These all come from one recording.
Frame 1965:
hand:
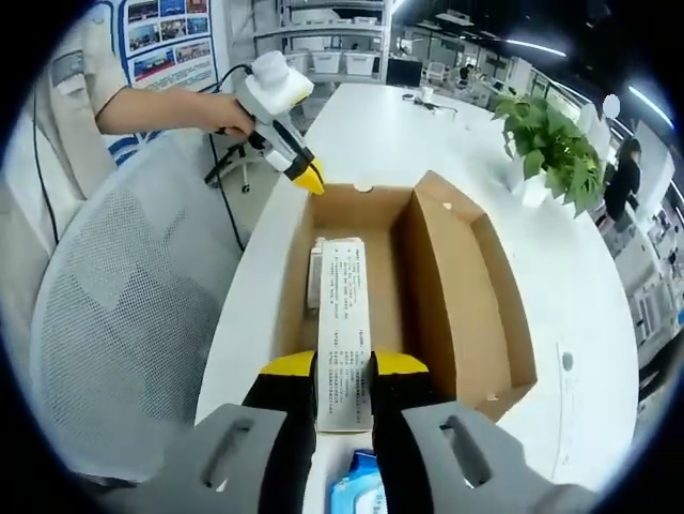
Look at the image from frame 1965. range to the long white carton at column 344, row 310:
12 centimeters.
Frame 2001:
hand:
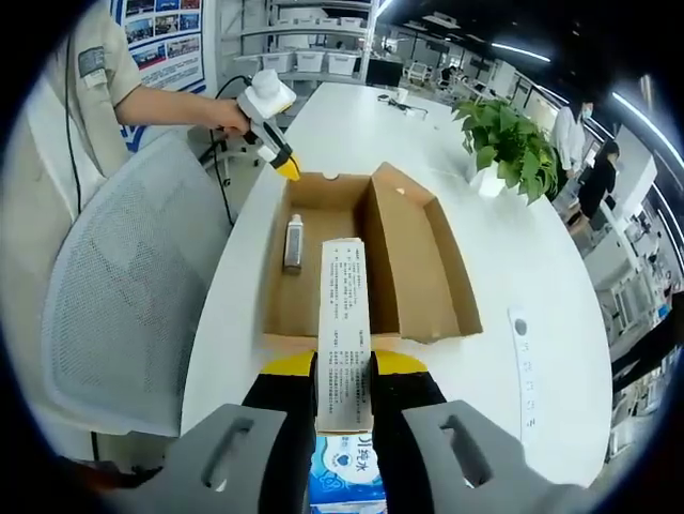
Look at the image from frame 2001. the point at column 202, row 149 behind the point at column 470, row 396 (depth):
146 centimeters.
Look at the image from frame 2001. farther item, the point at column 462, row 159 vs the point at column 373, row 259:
The point at column 462, row 159.
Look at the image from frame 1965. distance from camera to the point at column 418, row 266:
28 centimeters.
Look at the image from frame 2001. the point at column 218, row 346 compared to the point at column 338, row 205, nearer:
The point at column 218, row 346.
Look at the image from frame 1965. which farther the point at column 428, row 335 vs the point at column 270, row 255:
The point at column 270, row 255.
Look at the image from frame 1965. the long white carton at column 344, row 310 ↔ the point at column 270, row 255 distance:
25 centimeters.
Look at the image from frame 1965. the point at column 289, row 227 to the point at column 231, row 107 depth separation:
17 centimeters.
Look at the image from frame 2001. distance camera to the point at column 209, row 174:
163 centimeters.
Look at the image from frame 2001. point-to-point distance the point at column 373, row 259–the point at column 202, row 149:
222 centimeters.
